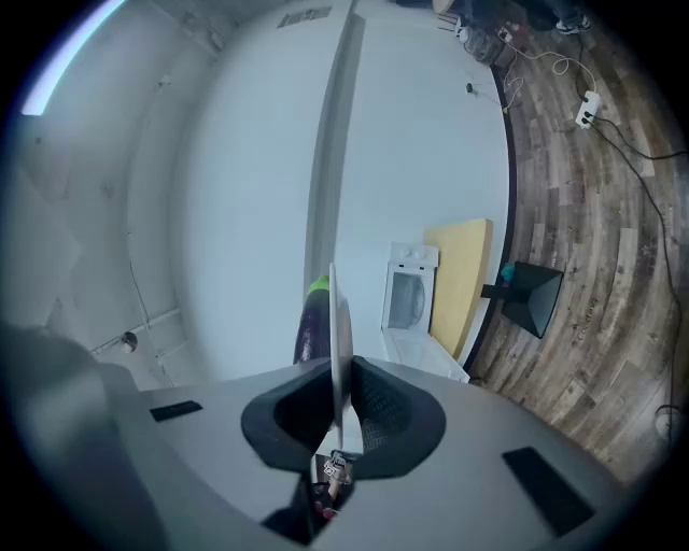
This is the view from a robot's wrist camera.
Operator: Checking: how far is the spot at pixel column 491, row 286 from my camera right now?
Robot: 29.7 inches
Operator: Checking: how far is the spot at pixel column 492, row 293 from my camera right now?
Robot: 30.0 inches
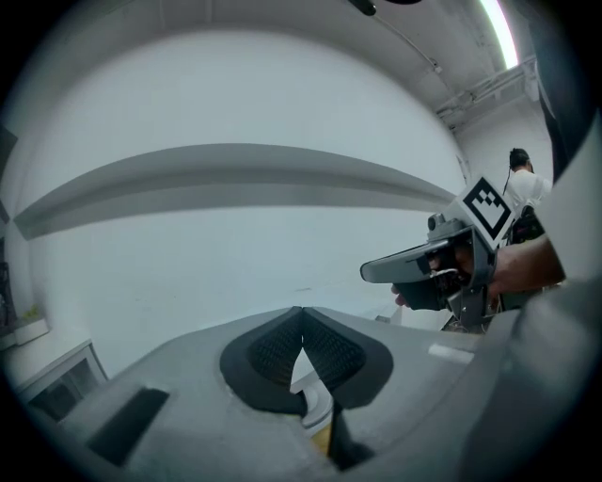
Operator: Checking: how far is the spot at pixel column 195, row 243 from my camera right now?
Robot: 17.1 inches
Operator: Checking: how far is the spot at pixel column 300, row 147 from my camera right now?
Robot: 16.4 inches
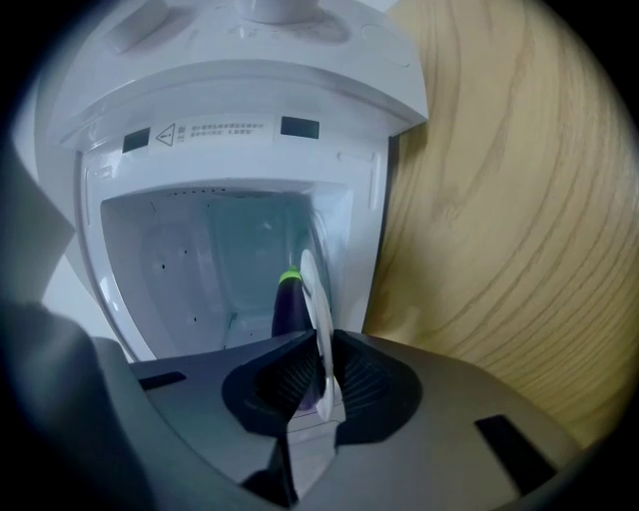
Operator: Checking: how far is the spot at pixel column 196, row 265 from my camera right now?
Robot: 8.5 inches
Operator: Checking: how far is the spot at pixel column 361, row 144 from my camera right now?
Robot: 3.4 inches
